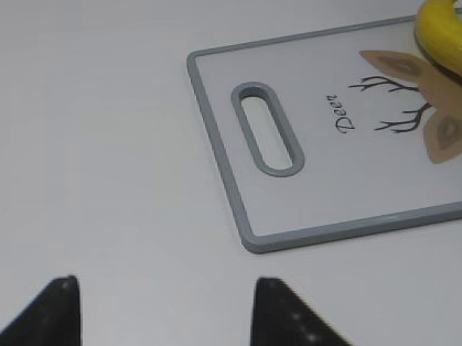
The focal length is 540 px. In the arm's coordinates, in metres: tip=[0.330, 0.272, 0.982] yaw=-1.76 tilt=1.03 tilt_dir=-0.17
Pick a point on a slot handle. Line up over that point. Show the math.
Slot handle: pixel (265, 127)
Where the gripper would land: below the image
Gap right in the image ≈ 0.082 m
Gap up in the image ≈ 0.269 m
Image right, in the arm's axes = (cos(yaw), sin(yaw)) = (cos(-1.76), sin(-1.76)) = (-0.188, -0.982)
Image up, in the arm's axes = (-sin(yaw), cos(yaw)) = (0.982, -0.188)
Move = gap right * image right + gap up * image up = 0.082 * (-0.188, -0.982) + 0.269 * (0.982, -0.188) = (0.249, -0.131) m
New position = tip + move = (0.330, 0.272) + (0.249, -0.131) = (0.579, 0.141) m
Distance to move = sqrt(0.249^2 + (-0.131)^2) = 0.281 m
Lined up to begin with (within 0.02 m)? 0.281 >= 0.02, so no
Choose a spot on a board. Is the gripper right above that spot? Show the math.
Board: pixel (329, 229)
Where the gripper would land: below the image
Gap right in the image ≈ 0.114 m
Gap up in the image ≈ 0.161 m
Image right, in the arm's axes = (cos(yaw), sin(yaw)) = (cos(-1.76), sin(-1.76)) = (-0.188, -0.982)
Image up, in the arm's axes = (-sin(yaw), cos(yaw)) = (0.982, -0.188)
Move = gap right * image right + gap up * image up = 0.114 * (-0.188, -0.982) + 0.161 * (0.982, -0.188) = (0.137, -0.142) m
New position = tip + move = (0.330, 0.272) + (0.137, -0.142) = (0.467, 0.130) m
Distance to move = sqrt(0.137^2 + (-0.142)^2) = 0.197 m
Lined up (within 0.02 m)? 0.197 >= 0.02, so no
